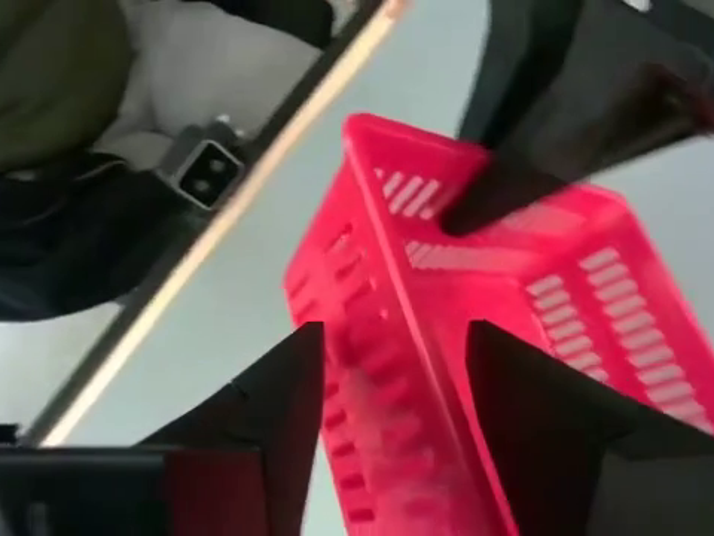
the surface at (686, 210) camera range: 25.8 centimeters.
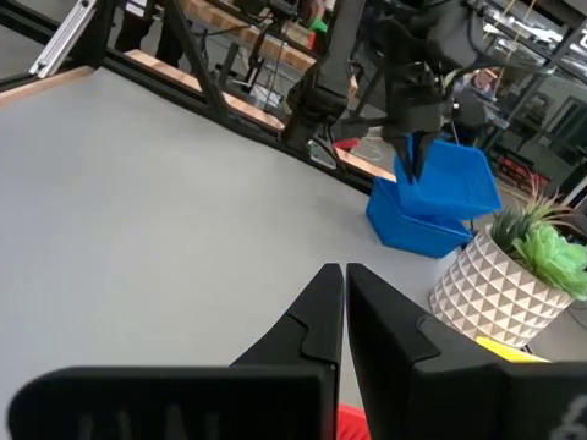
the surface at (118, 126) camera range: 53.3 centimeters.
